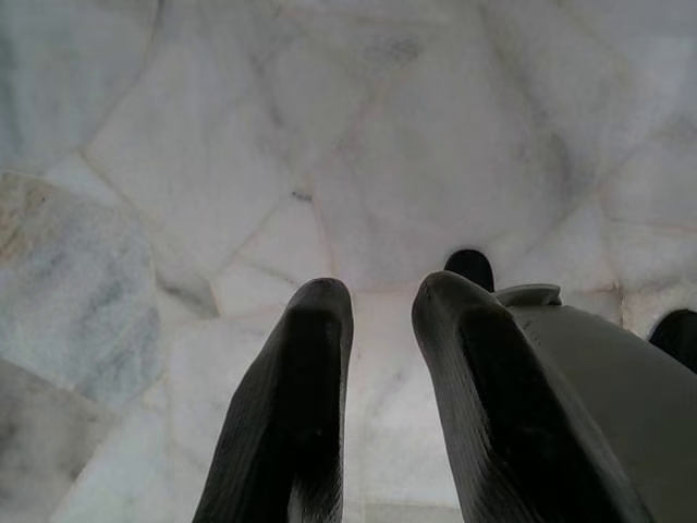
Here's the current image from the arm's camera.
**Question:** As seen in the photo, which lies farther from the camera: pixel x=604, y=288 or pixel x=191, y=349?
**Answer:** Between pixel x=604, y=288 and pixel x=191, y=349, the greater distance from the camera belongs to pixel x=191, y=349.

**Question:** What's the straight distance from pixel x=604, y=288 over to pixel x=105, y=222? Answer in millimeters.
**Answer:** Taking depth into account, pixel x=604, y=288 and pixel x=105, y=222 are 787mm apart.

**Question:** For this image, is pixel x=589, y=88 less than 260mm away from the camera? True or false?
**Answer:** false

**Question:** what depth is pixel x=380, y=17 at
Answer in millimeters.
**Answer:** Measured from the camera, pixel x=380, y=17 is 648mm away.

